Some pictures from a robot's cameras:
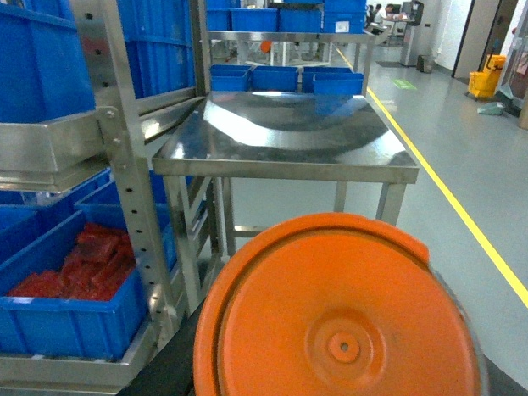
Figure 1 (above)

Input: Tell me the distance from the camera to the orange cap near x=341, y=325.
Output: ~3.0 inches
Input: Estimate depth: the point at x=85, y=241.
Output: ~43.3 inches
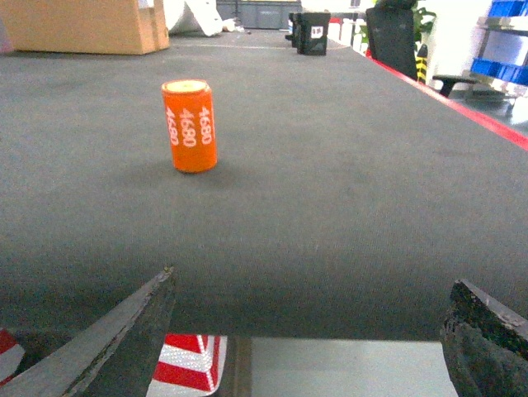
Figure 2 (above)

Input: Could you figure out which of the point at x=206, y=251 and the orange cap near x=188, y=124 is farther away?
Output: the orange cap near x=188, y=124
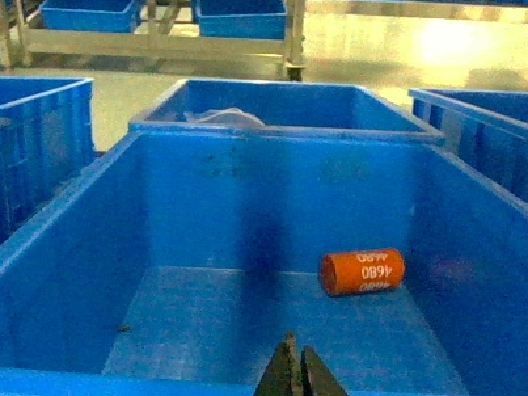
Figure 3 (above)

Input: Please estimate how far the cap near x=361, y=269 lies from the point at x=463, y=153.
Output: ~13.1 inches
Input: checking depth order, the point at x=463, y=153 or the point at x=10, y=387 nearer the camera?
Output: the point at x=10, y=387
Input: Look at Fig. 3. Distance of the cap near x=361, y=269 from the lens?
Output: ~21.6 inches
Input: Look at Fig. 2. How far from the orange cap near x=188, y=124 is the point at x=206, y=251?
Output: ~5.0 inches
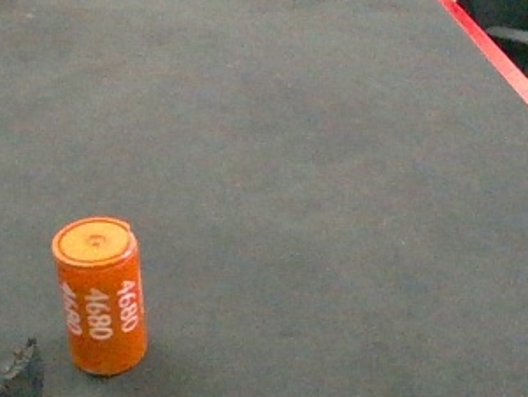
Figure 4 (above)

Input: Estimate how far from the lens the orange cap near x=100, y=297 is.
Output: ~14.5 inches
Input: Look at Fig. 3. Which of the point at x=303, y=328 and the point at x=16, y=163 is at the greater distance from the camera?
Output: the point at x=16, y=163
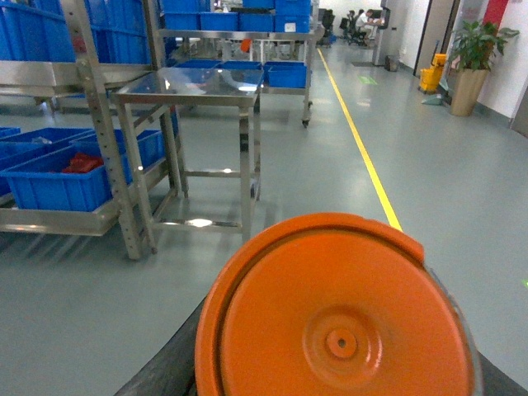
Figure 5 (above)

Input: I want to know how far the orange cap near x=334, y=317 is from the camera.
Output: ~2.8 inches
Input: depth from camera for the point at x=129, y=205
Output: ~57.3 inches
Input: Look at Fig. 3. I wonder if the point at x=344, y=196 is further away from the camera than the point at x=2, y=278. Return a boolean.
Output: true
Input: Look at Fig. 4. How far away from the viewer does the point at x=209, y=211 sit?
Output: ~22.4 inches
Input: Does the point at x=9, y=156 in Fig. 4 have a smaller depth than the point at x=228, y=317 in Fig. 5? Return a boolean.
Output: false
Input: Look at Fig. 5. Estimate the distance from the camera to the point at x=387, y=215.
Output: ~80.7 inches
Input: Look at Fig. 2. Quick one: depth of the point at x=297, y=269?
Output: ~9.3 inches
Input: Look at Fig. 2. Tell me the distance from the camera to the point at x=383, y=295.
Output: ~9.3 inches
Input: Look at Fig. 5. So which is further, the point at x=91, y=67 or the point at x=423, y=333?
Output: the point at x=91, y=67
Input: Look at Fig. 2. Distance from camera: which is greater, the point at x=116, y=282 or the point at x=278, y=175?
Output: the point at x=278, y=175
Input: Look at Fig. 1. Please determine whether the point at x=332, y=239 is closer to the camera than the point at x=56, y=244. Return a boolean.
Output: true
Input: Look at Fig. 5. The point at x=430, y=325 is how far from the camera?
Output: ~2.7 inches
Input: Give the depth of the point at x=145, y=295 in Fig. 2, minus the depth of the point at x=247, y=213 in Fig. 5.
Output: -55.6 inches
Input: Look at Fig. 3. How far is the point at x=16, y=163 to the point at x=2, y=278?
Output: ~18.4 inches
